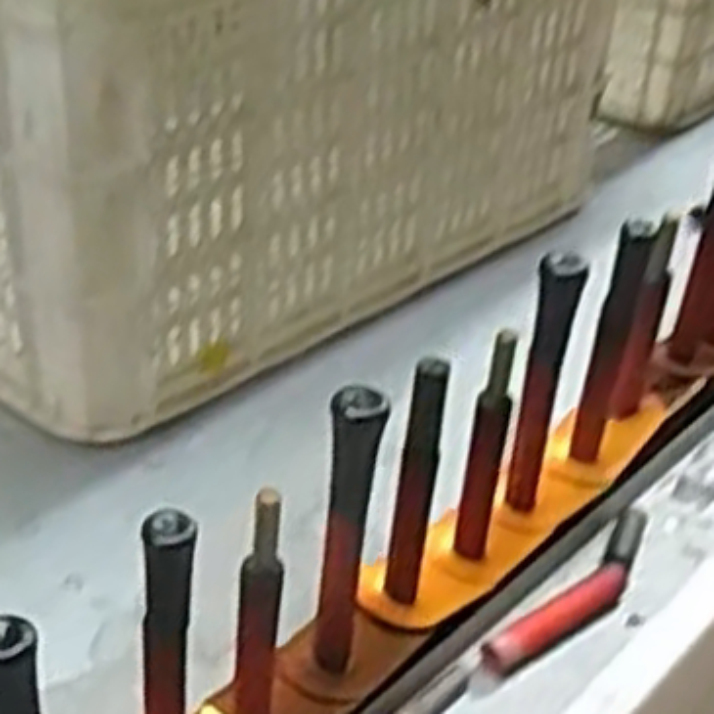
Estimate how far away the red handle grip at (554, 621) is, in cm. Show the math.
Endpoints: (482, 668), (629, 573)
True size: about 8.4 cm
Size in the image = sqrt((629 - 482)^2 + (668 - 573)^2) = 175 px
Focal length: about 1300 px
Depth = focal length * true size / size in the image = 1300 * 8.4 / 175 = 62.4 cm
